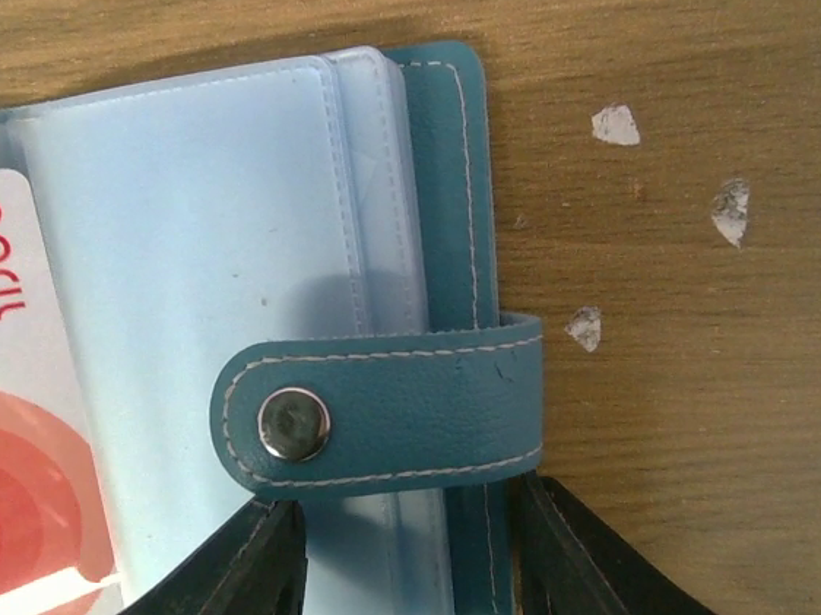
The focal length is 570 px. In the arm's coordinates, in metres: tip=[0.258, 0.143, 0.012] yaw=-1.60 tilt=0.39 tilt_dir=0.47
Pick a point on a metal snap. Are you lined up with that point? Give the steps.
Metal snap: at (292, 415)
Spot straight below the gripper: (412, 512)
Error right in the image: about -0.011 m
Error up in the image: about 0.023 m
Image right, in the arm's axes = (cos(yaw), sin(yaw)) = (cos(-1.60), sin(-1.60)) = (-0.029, -1.000)
Image up, in the arm's axes = (-sin(yaw), cos(yaw)) = (1.000, -0.029)
Move = error right * image right + error up * image up = -0.011 * (-0.029, -1.000) + 0.023 * (1.000, -0.029) = (0.023, 0.010) m
Target = tip + move = (0.258, 0.143) + (0.023, 0.010) = (0.281, 0.153) m
Distance to move = sqrt(0.023^2 + 0.010^2) = 0.025 m
Lined up (within 0.02 m)? 0.025 >= 0.02, so no
